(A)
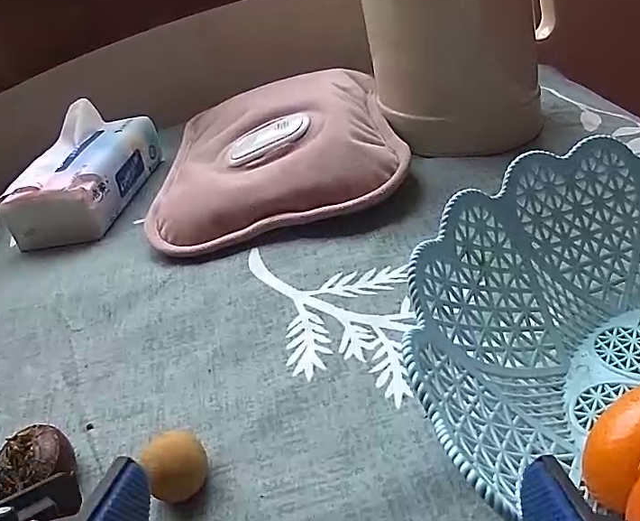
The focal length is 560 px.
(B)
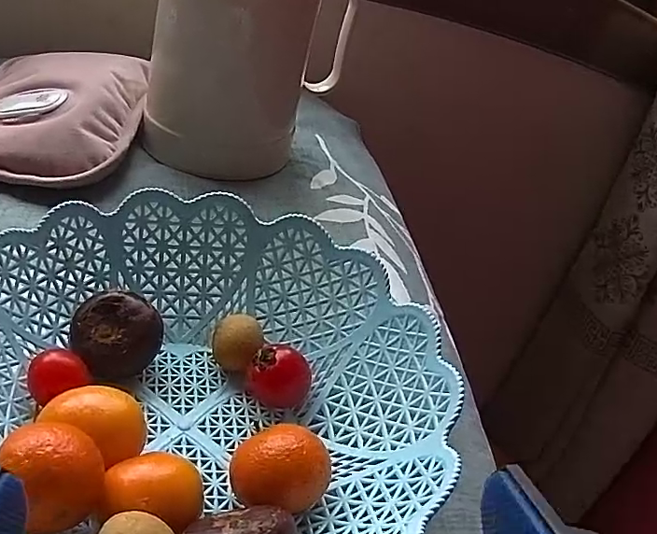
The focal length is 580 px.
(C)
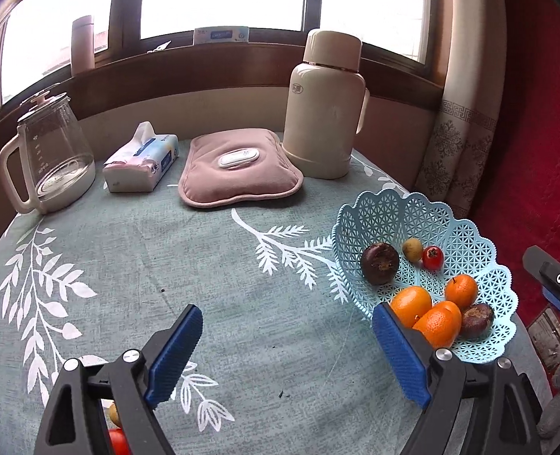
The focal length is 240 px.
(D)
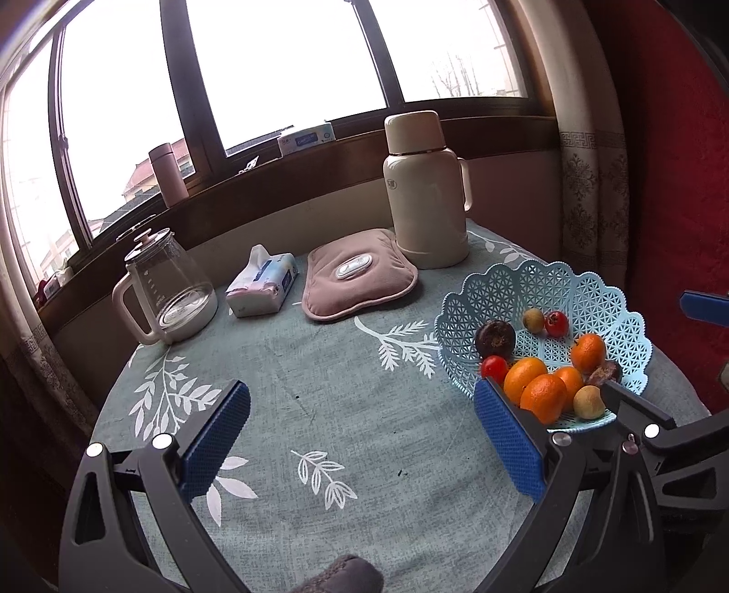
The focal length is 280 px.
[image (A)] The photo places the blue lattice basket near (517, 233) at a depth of 22.2cm.
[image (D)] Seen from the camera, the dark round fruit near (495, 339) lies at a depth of 24.8cm.
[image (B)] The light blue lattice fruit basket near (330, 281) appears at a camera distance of 29.0cm.
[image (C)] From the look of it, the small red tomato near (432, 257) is 22.9cm from the camera.
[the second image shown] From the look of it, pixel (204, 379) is 26.5cm from the camera.
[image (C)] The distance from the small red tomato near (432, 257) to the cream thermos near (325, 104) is 25.5cm.
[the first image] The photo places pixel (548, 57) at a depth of 62.8cm.
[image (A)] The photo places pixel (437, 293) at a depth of 18.8cm.
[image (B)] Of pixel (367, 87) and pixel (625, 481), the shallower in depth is pixel (367, 87).
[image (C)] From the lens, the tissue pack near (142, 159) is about 30.8cm away.
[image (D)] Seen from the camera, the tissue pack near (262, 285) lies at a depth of 42.7cm.
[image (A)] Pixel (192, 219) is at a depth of 33.1cm.
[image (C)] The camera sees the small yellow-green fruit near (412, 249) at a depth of 23.9cm.
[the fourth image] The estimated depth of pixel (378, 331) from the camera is 33.9cm.
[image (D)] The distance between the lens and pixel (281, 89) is 58.5cm.
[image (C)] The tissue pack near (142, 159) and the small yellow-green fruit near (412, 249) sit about 38.6cm from each other.
